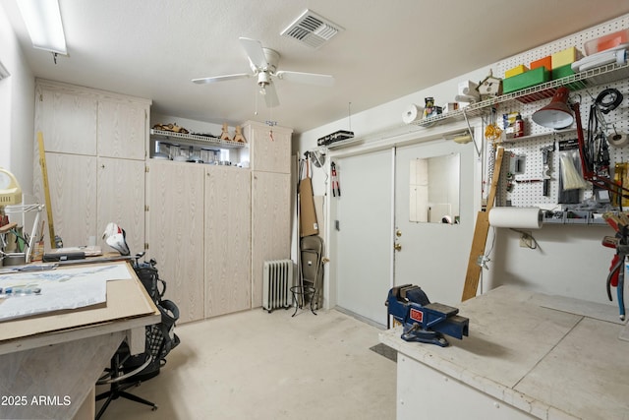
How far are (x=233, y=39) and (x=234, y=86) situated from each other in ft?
2.43

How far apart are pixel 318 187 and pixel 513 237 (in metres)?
2.37

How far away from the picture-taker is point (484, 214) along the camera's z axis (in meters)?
2.04

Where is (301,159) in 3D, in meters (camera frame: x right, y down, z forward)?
(-0.19, -0.74, 4.20)

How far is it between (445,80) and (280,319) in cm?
302

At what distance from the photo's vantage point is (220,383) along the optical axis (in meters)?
2.17

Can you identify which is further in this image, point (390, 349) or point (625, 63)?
point (390, 349)

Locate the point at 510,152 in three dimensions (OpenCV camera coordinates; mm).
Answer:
(1407, -409, 2053)

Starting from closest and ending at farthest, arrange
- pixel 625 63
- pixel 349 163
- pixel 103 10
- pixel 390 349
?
pixel 625 63, pixel 103 10, pixel 390 349, pixel 349 163

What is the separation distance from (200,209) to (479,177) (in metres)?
2.83

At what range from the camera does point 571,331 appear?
121 cm

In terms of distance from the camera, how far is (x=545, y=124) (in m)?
1.82

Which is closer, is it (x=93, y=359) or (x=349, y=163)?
(x=93, y=359)

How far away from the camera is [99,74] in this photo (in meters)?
2.45

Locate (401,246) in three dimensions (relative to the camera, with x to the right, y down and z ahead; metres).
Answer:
(0.90, 0.38, 2.96)

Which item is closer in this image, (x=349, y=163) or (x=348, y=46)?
(x=348, y=46)

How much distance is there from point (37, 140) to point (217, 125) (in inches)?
72.5

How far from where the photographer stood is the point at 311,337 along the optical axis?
291 cm

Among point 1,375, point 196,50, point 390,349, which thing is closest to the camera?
point 1,375

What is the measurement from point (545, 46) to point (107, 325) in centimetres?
283

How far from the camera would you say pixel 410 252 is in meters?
2.88

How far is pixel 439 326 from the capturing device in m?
1.04

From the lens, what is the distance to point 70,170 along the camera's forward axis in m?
2.68
